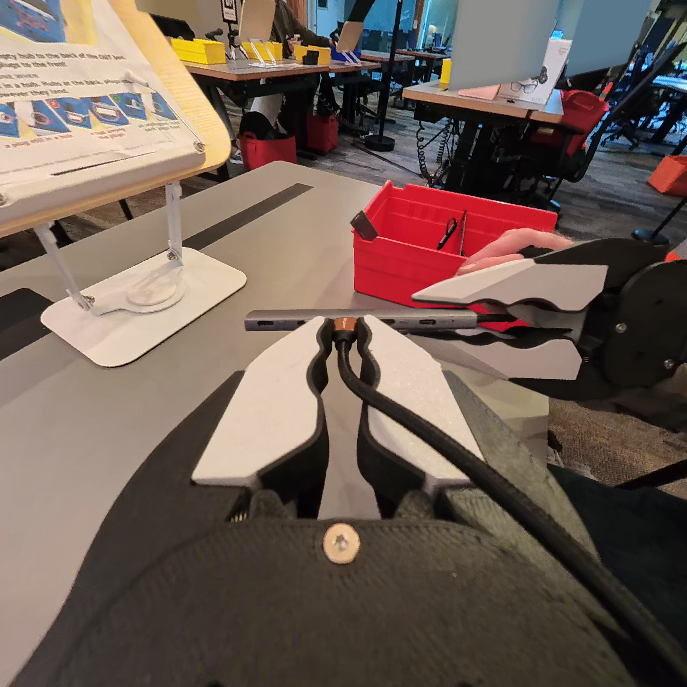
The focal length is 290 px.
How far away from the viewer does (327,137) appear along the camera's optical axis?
3084 millimetres

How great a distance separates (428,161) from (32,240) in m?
3.548

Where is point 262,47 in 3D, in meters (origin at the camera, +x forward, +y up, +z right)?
(2.134, 2.189, -0.600)

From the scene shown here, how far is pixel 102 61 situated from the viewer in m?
0.294

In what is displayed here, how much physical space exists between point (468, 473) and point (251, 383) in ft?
0.207

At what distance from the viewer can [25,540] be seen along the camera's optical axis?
0.221 meters

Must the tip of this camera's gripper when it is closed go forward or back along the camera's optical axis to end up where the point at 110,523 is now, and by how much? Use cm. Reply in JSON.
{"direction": "back", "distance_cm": 8.7}

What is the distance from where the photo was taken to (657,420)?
28.0cm

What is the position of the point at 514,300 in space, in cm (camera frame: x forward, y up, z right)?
(15.7, 2.4, 9.3)

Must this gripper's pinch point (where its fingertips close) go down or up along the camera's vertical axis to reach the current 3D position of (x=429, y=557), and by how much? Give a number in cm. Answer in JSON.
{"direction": "down", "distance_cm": 4.6}

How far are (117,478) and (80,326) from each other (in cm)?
22.1

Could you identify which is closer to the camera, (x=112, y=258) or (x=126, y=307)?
(x=126, y=307)

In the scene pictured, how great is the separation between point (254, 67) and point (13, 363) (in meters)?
2.649

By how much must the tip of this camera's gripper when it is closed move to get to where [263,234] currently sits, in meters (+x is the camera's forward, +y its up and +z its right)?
(0.414, 0.199, -0.154)

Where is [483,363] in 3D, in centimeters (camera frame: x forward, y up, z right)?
(16.7, -1.1, 8.1)

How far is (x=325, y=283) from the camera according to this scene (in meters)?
0.466

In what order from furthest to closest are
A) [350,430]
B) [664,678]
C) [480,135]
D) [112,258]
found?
[480,135] > [112,258] > [350,430] > [664,678]

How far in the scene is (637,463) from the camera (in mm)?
1030

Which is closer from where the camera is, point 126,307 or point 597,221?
point 126,307

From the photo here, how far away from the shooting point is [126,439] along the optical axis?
0.278 meters

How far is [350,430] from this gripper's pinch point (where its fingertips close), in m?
0.187

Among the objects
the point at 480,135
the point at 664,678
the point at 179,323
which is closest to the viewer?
the point at 664,678

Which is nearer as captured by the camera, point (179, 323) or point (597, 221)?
point (179, 323)

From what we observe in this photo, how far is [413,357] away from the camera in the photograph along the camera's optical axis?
3.91 inches

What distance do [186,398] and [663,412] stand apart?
467mm

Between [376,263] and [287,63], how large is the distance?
3006 millimetres

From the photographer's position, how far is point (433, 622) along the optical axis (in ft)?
0.134
